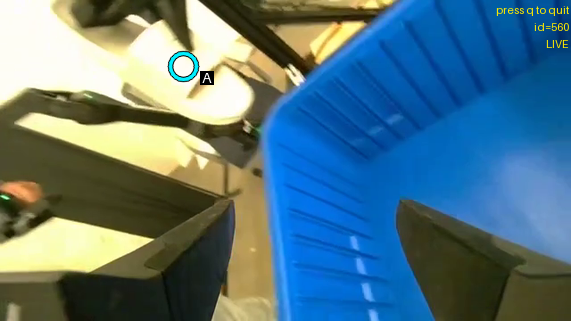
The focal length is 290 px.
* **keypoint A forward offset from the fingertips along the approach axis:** 21.9 cm
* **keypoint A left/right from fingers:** left 12.3 cm
